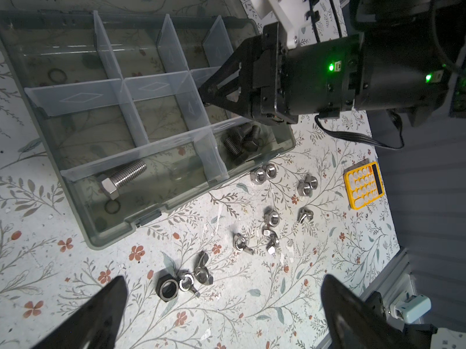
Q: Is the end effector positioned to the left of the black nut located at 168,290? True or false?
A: False.
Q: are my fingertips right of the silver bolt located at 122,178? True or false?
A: True.
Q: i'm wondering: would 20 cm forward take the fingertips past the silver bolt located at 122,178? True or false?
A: True.
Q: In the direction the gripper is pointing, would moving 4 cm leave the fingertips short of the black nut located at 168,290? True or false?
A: True.
